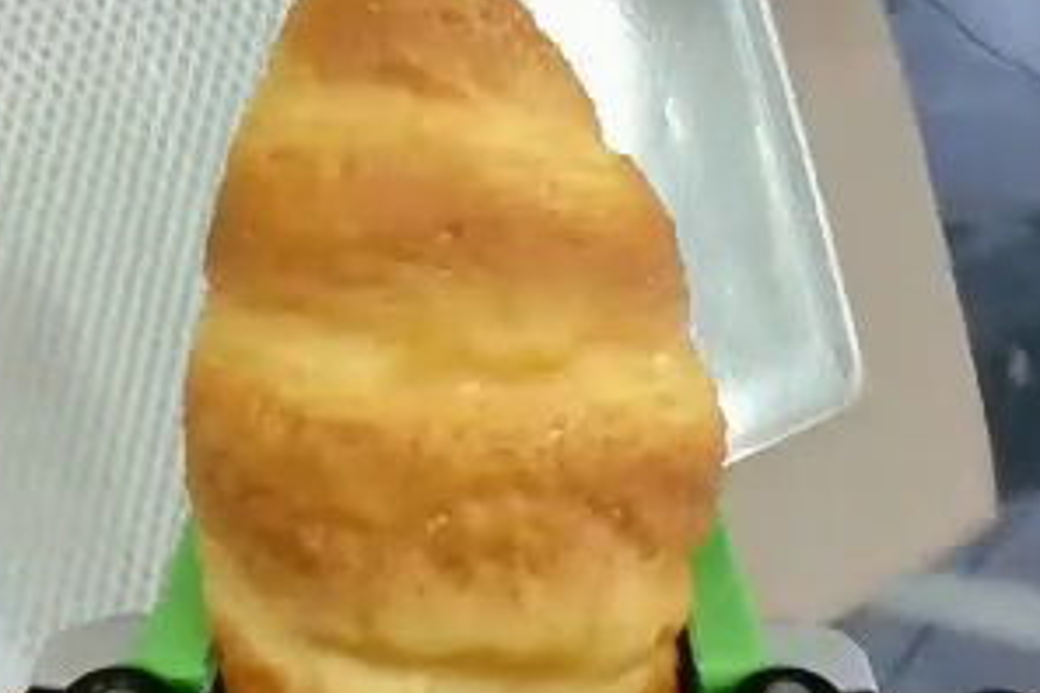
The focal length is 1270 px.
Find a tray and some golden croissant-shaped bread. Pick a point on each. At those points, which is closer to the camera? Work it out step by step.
Tray: at (12, 29), depth ≈ 43.0 cm
Golden croissant-shaped bread: at (456, 425), depth ≈ 10.1 cm
Comparison: 10.1 < 43.0
Closer to the camera: golden croissant-shaped bread
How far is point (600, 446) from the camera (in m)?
0.103
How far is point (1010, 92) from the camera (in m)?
1.837
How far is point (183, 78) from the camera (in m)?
0.453
